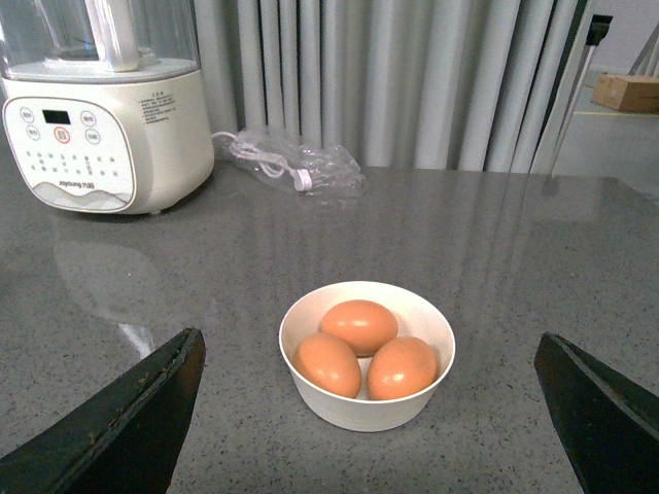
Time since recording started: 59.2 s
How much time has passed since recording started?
59.2 s
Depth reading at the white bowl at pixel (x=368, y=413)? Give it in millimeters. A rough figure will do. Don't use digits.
Two hundred forty-four millimetres.
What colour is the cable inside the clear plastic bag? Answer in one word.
White
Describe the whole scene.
A white bowl holding three brown eggs sits on a dark speckled table, with the dark gripper fingers showing at both lower sides. Behind it are a cream-coloured kitchen appliance with a clear top and a white cable in a clear plastic bag. Pale curtains hang in the background, and a cardboard box is visible at the right.
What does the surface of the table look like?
It is dark grey with a fine speckled texture.
